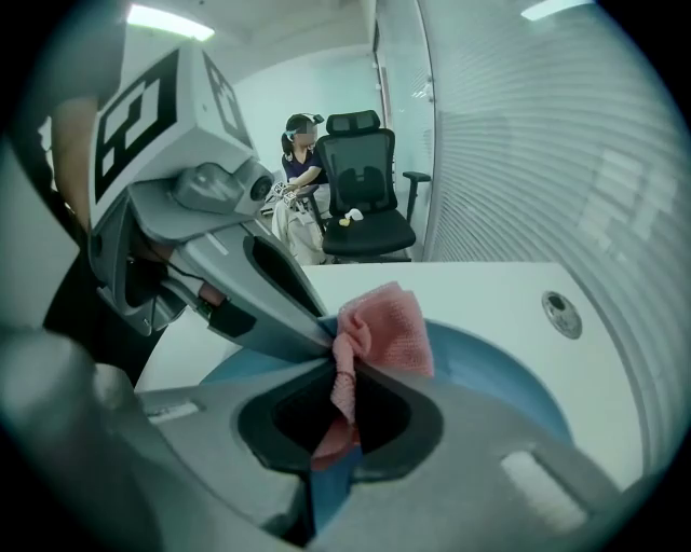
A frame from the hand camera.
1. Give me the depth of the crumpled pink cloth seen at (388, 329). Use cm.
About 10.4cm.
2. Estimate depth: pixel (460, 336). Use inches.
About 3.8in.
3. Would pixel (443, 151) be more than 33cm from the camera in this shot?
Yes.
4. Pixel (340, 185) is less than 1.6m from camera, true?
Yes.
